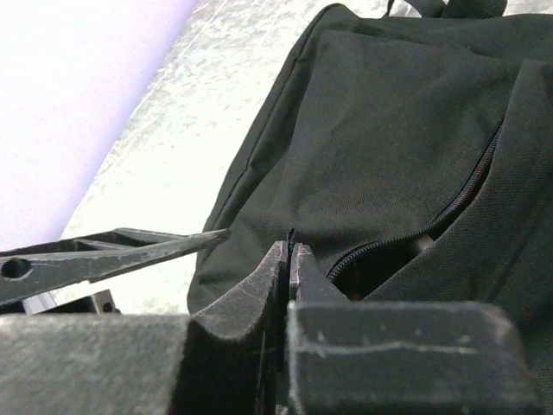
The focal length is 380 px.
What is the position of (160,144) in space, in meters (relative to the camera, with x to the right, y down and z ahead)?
(-0.184, -0.100, 0.615)

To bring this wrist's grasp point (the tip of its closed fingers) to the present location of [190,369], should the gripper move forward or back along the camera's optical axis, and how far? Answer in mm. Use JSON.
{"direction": "back", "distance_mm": 111}

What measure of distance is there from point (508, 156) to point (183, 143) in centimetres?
47.4

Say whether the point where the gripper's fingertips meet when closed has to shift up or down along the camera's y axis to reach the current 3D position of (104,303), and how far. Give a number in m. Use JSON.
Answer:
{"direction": "down", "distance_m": 0.033}

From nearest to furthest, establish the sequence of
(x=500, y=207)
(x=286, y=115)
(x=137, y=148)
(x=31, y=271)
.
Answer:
(x=31, y=271) → (x=500, y=207) → (x=286, y=115) → (x=137, y=148)

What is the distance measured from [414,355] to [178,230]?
0.484m

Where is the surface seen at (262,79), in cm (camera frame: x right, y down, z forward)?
(-1.8, -17.3, 51.1)

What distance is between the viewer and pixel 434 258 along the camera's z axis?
180mm

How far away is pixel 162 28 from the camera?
0.750 meters

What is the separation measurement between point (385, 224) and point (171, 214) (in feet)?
1.230

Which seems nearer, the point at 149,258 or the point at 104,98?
the point at 149,258

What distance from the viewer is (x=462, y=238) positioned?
0.178 m

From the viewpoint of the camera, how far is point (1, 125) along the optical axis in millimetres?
631

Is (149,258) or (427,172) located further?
(427,172)

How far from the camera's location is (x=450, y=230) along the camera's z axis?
0.177 m

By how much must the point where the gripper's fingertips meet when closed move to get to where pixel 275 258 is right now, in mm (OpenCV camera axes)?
(-7, -1, -24)

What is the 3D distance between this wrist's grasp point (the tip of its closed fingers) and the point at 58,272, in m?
0.093

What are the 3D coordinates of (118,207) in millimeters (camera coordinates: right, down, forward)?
(-249, 1, 618)

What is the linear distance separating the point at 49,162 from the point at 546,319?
29.48 inches

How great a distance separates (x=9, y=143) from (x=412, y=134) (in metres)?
0.672

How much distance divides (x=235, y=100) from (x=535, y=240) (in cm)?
43.3

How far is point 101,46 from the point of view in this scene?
0.691 metres

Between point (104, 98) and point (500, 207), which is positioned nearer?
point (500, 207)

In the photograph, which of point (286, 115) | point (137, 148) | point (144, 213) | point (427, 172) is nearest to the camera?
point (427, 172)

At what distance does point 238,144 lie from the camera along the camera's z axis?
1.600ft

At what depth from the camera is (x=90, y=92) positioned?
0.699 metres

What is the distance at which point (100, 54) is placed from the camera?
0.694 m
